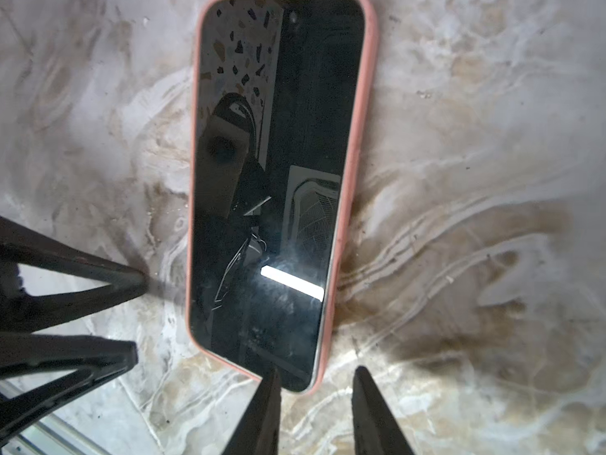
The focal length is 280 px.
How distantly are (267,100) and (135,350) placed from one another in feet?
0.392

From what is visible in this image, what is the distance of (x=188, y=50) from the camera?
0.423 feet

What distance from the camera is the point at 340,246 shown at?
0.357 feet

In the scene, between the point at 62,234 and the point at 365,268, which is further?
the point at 62,234

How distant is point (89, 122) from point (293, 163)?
0.430ft

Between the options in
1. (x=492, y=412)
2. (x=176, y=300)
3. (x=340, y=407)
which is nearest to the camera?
(x=492, y=412)

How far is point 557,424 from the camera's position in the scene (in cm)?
9.5

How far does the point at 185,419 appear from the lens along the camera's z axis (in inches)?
6.83

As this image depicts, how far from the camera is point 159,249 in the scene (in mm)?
157

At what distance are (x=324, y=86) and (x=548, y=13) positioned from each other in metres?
0.070

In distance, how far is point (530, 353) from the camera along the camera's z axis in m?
0.095

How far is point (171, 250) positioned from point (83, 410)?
0.160 meters

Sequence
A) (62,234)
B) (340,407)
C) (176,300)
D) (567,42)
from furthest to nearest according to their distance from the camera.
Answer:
(62,234) > (176,300) > (340,407) > (567,42)

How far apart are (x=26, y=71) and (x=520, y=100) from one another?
0.258 metres

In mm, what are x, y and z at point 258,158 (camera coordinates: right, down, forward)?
(-18, -26, 114)

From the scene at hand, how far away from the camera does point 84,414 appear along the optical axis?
217mm

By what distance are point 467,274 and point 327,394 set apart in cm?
8.2

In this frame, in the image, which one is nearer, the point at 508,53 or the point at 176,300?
the point at 508,53

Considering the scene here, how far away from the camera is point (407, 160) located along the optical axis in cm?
10.0

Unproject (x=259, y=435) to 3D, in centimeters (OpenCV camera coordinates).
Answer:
(-1.0, 4.6, 6.6)

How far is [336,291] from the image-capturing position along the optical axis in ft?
0.394

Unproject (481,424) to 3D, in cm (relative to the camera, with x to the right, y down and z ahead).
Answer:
(7.0, 7.2, 10.5)

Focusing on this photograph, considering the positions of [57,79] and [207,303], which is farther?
[57,79]
